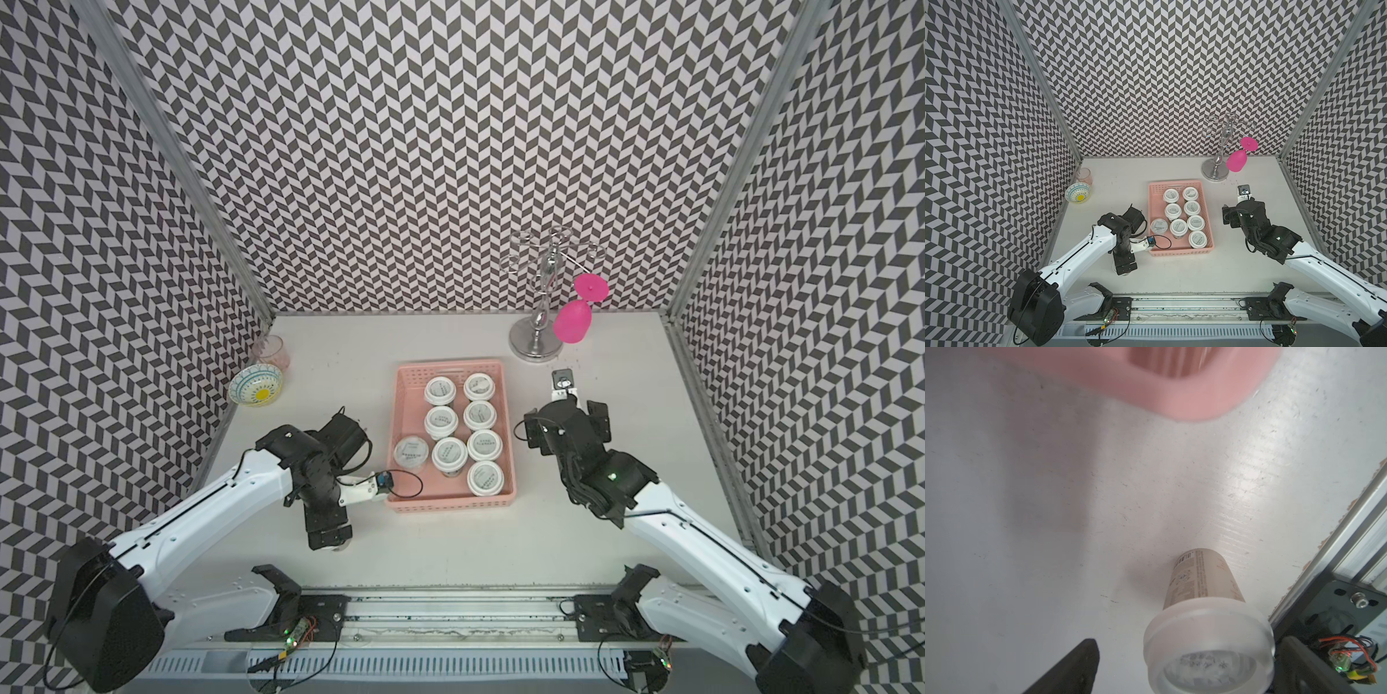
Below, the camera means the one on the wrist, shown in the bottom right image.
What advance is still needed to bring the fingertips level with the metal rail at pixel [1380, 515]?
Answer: 6.8 centimetres.
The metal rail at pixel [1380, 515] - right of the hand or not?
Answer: Yes
